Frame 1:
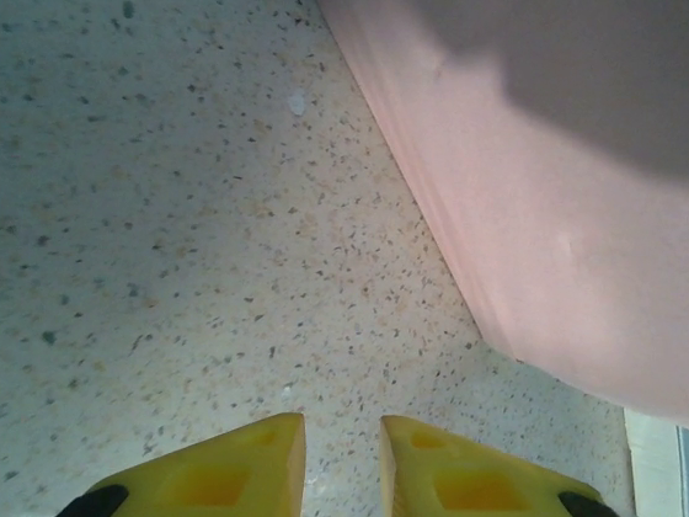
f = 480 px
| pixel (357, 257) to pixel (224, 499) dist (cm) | 14 |
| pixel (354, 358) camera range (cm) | 20 |
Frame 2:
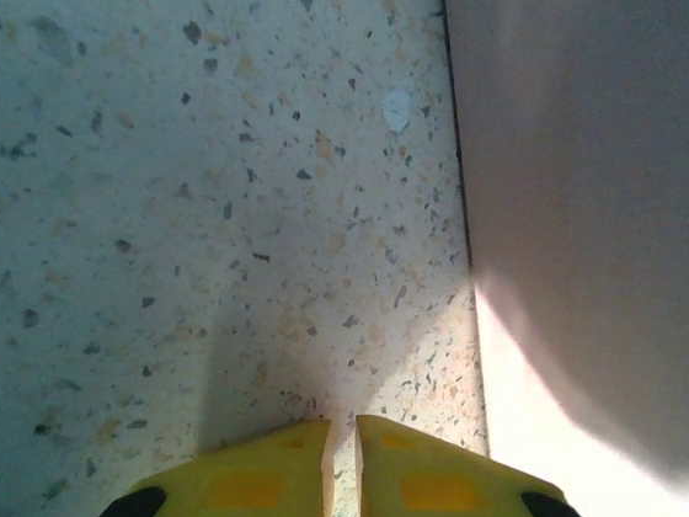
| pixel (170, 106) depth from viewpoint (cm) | 6 |
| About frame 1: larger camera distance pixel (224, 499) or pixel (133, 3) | pixel (133, 3) |
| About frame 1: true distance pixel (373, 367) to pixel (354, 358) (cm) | 1 |
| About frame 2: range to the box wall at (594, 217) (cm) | 8 |
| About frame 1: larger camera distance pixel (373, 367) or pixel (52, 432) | pixel (373, 367) |
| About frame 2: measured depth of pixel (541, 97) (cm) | 8 |
